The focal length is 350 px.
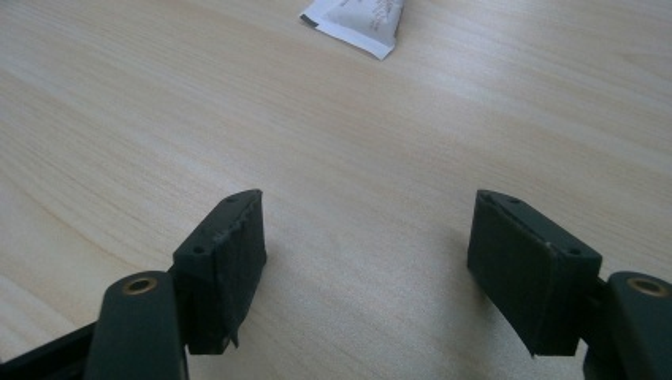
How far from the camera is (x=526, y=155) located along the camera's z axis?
0.130 m

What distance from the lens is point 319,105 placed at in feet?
0.467

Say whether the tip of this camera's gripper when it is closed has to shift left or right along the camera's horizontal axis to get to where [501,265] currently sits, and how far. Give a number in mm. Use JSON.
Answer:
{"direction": "right", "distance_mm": 29}

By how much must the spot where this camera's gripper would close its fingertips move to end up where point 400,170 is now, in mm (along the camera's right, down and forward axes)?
(15, -14, 14)

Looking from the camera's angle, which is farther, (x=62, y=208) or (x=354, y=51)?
(x=354, y=51)

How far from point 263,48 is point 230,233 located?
0.386 feet

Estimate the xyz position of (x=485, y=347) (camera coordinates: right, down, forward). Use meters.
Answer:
(0.042, 0.045, 0.097)

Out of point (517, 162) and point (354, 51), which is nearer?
point (517, 162)

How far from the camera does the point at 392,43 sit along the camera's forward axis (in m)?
0.158

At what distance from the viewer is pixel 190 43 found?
0.162 m

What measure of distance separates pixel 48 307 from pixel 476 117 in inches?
6.32

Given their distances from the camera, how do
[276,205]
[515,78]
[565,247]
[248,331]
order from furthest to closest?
1. [515,78]
2. [276,205]
3. [248,331]
4. [565,247]

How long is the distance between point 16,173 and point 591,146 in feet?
0.709

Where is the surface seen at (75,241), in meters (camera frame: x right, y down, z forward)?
(-0.085, 0.017, 0.112)

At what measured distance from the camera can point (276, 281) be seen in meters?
0.106

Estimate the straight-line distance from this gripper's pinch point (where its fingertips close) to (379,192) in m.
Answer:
0.013

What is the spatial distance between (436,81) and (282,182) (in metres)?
0.081

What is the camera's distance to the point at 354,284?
0.346 ft

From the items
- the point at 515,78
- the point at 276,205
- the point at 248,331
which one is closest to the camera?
the point at 248,331

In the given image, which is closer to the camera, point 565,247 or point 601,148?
point 565,247

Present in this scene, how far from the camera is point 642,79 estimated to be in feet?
0.492

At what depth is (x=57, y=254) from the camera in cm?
11.0

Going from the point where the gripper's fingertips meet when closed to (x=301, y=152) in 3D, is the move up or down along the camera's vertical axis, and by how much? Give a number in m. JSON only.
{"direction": "up", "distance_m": 0.020}

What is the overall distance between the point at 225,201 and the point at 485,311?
80mm

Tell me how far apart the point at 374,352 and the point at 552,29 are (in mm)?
173

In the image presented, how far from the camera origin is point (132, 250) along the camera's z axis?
0.110 meters

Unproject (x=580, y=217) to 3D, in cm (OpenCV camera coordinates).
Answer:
(8.4, 1.0, 11.7)
